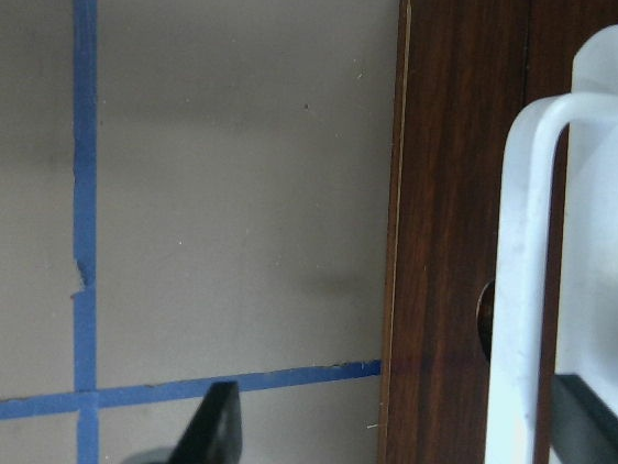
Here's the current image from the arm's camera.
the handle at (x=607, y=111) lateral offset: Right: 5.8 cm
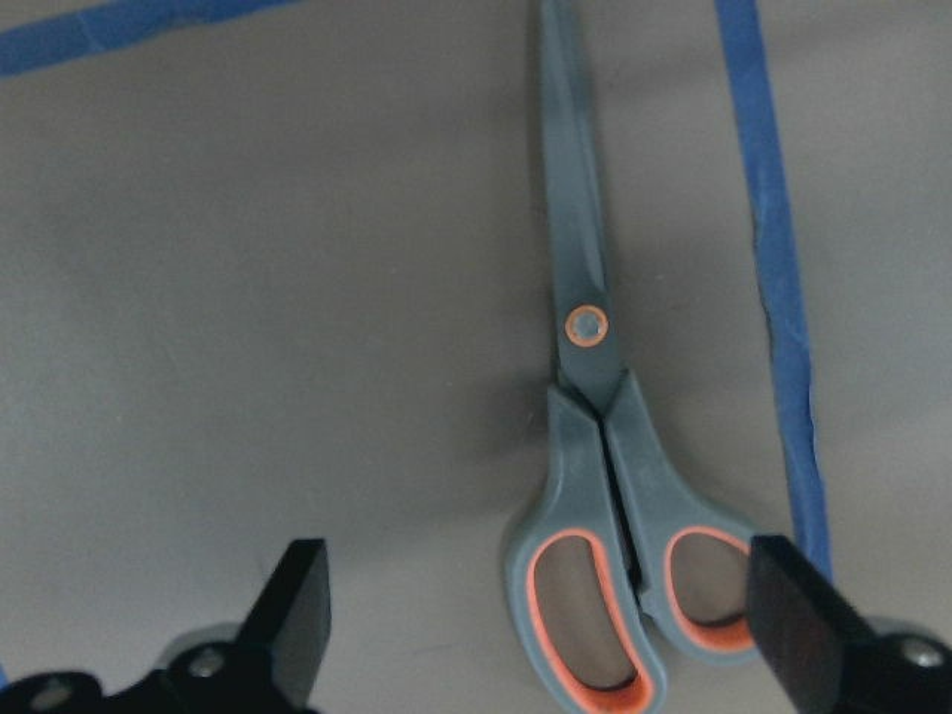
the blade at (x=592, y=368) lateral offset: Right: 1.7 cm
